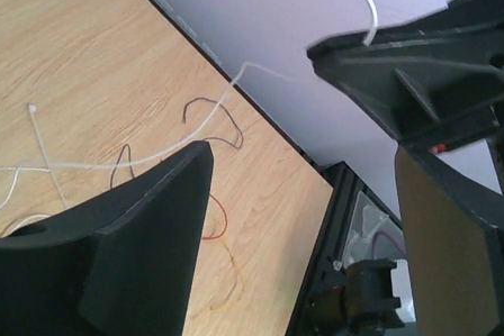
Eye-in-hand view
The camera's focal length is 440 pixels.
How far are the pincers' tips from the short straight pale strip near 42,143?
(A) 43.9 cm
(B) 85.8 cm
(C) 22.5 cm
(A)

